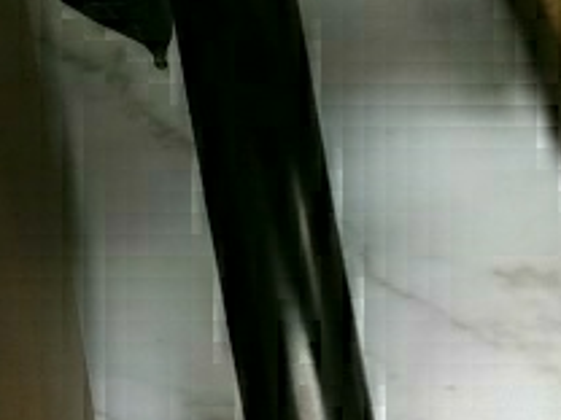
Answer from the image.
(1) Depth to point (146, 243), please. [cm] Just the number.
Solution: 21.9
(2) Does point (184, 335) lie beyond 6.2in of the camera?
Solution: yes
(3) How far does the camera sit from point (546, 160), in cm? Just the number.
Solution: 21.9
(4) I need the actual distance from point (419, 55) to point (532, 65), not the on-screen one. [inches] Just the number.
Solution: 1.1
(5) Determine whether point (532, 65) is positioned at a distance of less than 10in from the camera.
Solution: yes
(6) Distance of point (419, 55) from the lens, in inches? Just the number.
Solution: 8.7
